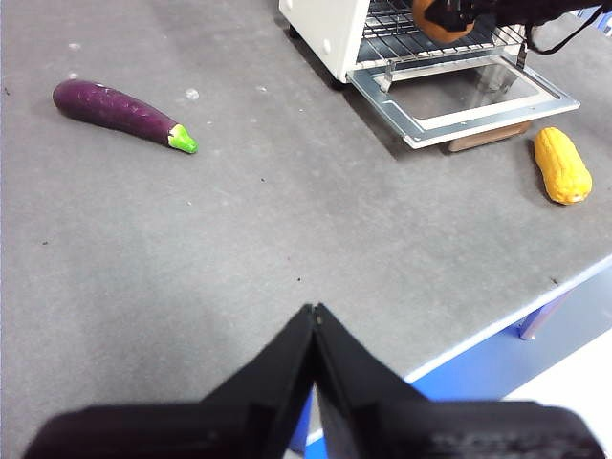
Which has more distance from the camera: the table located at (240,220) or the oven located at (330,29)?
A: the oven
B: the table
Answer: A: the oven
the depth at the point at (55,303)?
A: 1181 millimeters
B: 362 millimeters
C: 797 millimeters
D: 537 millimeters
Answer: B: 362 millimeters
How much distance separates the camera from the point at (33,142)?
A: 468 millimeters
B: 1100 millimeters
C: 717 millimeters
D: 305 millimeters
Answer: A: 468 millimeters
